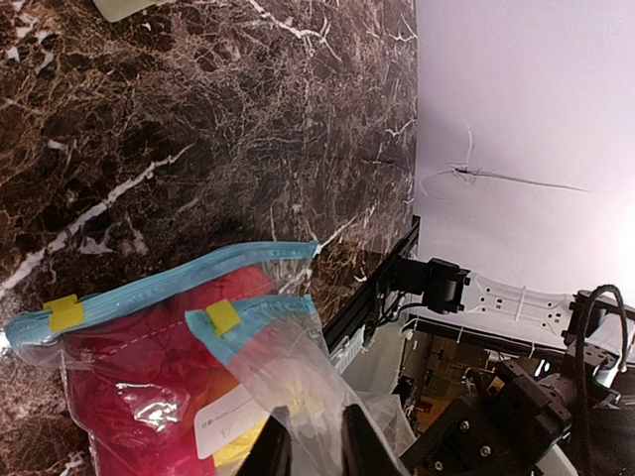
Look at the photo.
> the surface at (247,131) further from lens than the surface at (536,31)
no
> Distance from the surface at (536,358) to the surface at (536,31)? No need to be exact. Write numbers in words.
seventy-seven centimetres
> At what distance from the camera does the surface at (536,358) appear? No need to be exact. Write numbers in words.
seventy-one centimetres
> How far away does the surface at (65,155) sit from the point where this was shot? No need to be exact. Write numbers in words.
thirteen centimetres
